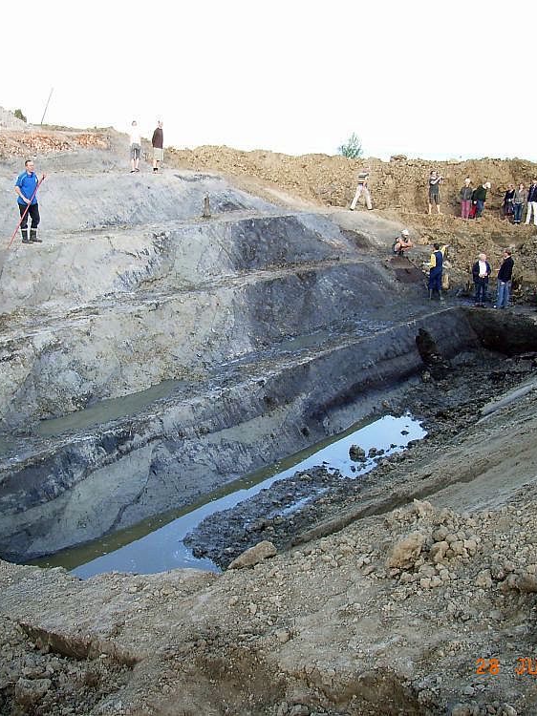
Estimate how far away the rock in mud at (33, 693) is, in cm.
430.1
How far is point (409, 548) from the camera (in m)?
4.484
